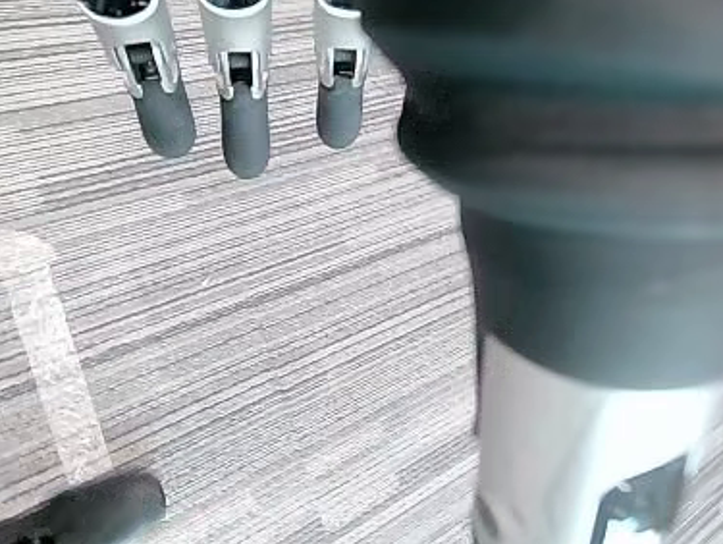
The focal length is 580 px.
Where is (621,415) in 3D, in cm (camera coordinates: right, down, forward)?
(2.4, 1.3, 6.0)

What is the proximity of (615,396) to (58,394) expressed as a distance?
0.531m

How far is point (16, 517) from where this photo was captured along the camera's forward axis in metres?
0.475

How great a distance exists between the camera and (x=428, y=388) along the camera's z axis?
0.738 m

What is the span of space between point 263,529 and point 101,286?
11.88 inches

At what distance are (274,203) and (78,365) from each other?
25.2 cm

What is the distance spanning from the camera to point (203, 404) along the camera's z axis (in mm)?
570

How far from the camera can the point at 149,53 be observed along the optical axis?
0.125 m

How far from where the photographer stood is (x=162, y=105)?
0.144m

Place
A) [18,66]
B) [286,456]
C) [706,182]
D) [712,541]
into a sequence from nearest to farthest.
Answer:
[706,182] → [18,66] → [286,456] → [712,541]

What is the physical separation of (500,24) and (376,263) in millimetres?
638

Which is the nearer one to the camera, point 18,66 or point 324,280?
point 18,66

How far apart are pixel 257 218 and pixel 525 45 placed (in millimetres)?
561

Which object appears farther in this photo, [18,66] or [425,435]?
[425,435]

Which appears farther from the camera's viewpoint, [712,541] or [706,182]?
[712,541]

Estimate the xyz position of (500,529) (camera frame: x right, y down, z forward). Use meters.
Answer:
(0.018, 0.034, 0.084)

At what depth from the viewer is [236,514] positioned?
59.2 centimetres

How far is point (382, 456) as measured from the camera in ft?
2.291

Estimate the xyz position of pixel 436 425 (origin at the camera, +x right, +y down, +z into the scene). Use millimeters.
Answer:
(88, 185, 746)

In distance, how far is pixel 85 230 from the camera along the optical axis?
501 mm

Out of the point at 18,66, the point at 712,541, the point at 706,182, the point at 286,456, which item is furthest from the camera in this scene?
the point at 712,541

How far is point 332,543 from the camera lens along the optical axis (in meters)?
0.660
